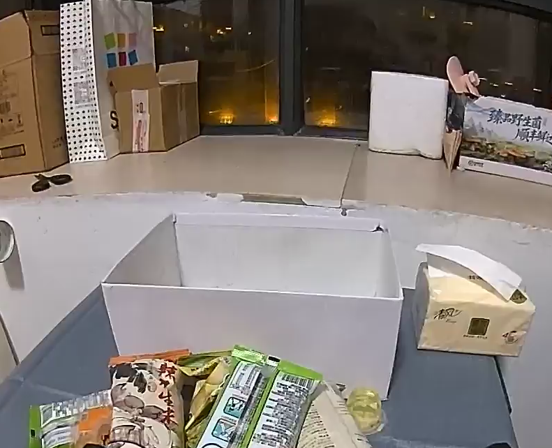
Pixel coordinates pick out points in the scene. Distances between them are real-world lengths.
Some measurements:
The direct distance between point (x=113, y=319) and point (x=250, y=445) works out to twenty-one centimetres.
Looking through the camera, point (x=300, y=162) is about eighty-one centimetres away.
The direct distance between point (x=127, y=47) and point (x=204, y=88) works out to twenty-five centimetres.
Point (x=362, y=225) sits fifty-four centimetres from the camera.
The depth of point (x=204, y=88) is one hundred fifteen centimetres.
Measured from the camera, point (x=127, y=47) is ninety-nine centimetres away.
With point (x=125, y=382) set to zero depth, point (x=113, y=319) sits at eight centimetres.
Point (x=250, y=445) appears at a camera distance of twenty-six centimetres.
